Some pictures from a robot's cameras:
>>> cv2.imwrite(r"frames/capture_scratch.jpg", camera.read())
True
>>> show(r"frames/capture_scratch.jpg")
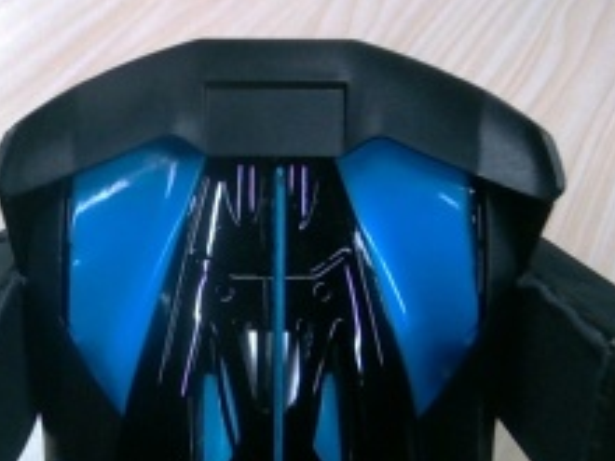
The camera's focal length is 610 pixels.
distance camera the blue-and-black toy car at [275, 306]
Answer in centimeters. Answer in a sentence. The blue-and-black toy car at [275, 306] sits about 7.4cm away.
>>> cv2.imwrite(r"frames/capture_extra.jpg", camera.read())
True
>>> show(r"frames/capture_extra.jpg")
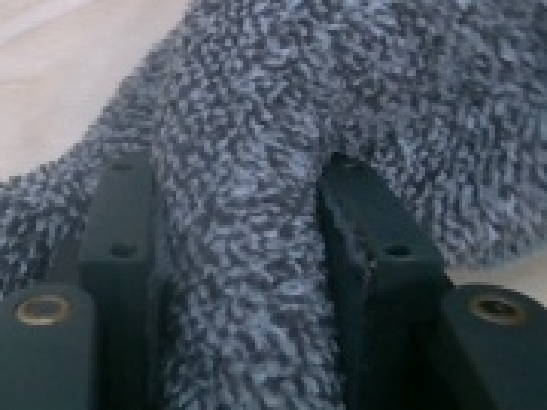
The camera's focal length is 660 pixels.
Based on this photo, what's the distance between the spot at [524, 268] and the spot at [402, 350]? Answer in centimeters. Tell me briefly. ~5.6cm
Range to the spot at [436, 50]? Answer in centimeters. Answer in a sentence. The camera is 10.1cm from the spot at [436, 50].
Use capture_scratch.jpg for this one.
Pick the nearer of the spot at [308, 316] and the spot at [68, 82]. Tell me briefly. the spot at [308, 316]
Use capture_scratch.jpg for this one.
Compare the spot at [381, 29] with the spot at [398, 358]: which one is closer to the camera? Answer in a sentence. I'd say the spot at [398, 358].
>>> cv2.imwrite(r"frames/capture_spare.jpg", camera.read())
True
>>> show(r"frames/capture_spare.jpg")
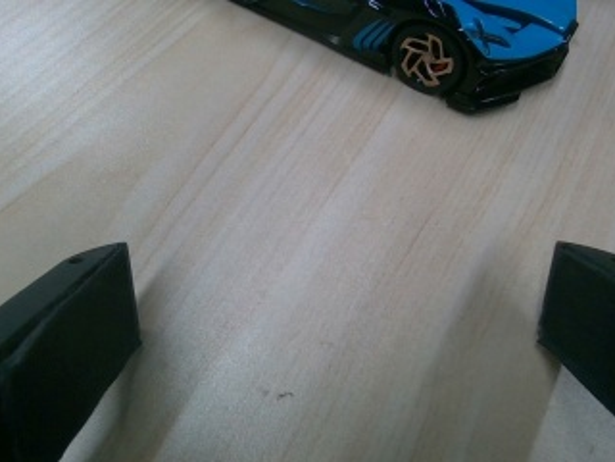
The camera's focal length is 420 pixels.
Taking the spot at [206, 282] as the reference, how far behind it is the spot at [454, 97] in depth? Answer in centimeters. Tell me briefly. Roughly 2.3cm farther from the camera.
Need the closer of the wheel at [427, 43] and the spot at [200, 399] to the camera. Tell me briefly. the spot at [200, 399]
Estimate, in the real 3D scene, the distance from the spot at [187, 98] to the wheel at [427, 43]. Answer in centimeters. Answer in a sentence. That's roughly 7.4cm.
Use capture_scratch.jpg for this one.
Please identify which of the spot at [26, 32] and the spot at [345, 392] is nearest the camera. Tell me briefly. Looks like the spot at [345, 392].
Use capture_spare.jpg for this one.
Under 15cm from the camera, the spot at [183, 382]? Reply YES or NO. YES.
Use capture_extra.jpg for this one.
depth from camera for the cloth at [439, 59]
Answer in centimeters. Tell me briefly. Maybe 10.1cm.
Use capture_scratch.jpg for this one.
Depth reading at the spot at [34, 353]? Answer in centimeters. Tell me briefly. Looks like 7.5cm.
